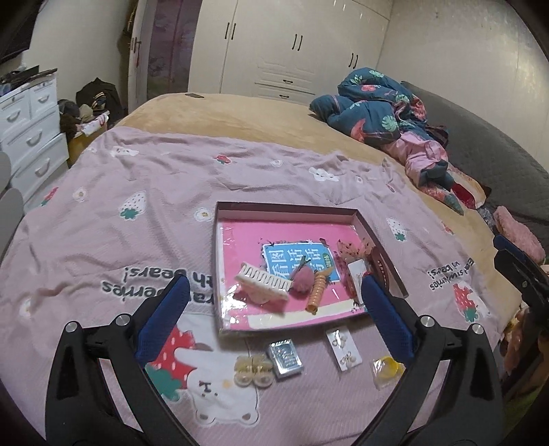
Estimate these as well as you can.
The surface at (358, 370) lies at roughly 215 millimetres from the camera.
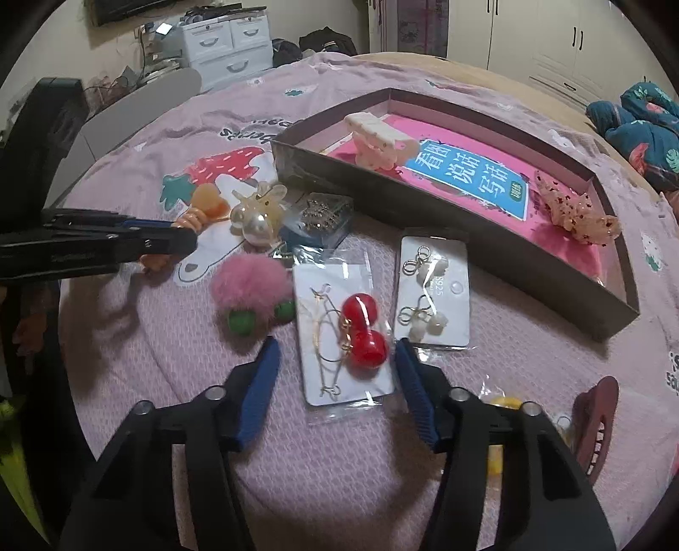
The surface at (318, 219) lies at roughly 149 millimetres from the camera.
